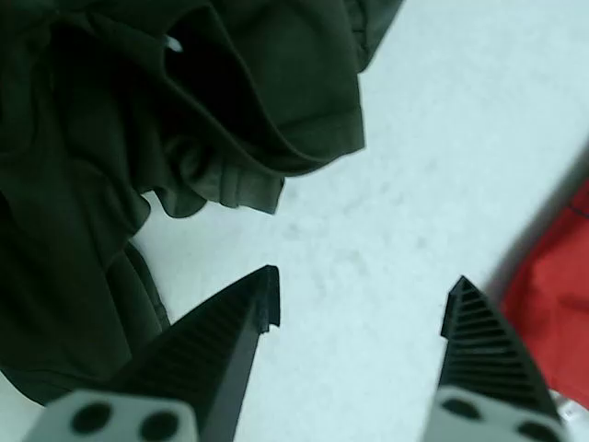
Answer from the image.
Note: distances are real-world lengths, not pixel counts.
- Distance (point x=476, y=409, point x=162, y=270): 176 mm
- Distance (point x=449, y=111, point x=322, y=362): 149 mm
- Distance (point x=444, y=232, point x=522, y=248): 43 mm
